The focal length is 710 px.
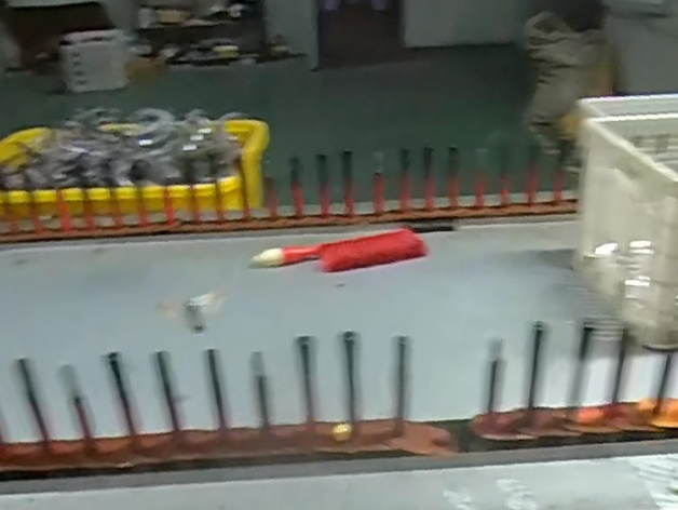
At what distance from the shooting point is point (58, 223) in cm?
141.3

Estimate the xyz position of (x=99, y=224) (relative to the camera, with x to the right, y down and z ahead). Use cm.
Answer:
(-45.8, -5.9, 136.7)

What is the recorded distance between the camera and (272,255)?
1.276 metres

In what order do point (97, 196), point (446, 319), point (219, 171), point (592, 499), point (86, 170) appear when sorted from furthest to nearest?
1. point (219, 171)
2. point (86, 170)
3. point (97, 196)
4. point (446, 319)
5. point (592, 499)

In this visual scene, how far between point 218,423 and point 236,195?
2.184 ft

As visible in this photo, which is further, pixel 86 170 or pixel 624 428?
pixel 86 170

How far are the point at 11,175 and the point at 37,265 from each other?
9.61 inches

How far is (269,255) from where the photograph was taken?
50.21 inches

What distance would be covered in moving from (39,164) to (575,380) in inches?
56.42

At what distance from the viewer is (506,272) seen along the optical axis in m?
1.237

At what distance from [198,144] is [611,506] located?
1.481 metres

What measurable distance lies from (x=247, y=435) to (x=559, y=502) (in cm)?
36.3

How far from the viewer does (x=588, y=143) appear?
115.8 centimetres

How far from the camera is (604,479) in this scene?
2.599 feet

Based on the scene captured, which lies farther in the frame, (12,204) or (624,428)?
(12,204)

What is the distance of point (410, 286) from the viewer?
48.01 inches

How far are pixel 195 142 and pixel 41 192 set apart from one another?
0.616 m

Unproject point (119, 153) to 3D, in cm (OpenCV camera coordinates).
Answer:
(-56.7, -26.1, 184.2)

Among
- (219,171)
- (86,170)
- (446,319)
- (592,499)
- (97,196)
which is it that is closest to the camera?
(592,499)

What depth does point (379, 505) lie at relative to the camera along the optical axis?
75.9cm

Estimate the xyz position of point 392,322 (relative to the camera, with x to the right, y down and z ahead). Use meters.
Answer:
(0.089, 0.112, 1.183)

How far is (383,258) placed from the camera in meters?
1.270

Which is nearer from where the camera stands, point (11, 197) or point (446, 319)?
point (446, 319)
